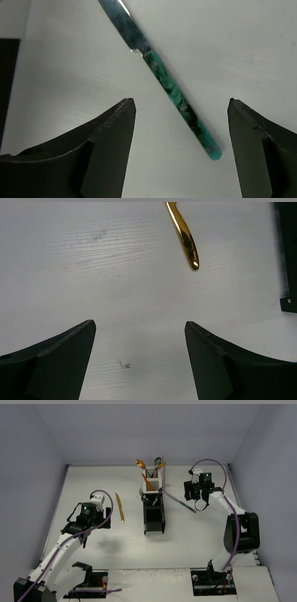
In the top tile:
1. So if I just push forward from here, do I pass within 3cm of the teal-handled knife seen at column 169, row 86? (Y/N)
N
